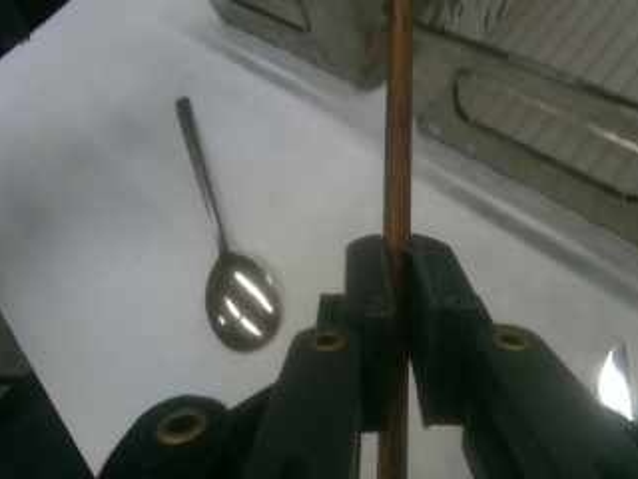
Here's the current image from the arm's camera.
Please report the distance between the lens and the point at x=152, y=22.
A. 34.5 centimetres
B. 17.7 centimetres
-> A.
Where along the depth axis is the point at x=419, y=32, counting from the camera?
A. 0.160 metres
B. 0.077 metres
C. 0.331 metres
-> A.
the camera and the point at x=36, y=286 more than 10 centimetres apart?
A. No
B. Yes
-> B.
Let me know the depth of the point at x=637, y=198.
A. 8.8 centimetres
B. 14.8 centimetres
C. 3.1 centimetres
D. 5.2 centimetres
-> B.
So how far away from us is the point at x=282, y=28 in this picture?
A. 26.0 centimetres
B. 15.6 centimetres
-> A.
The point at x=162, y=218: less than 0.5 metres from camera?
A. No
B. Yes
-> B.
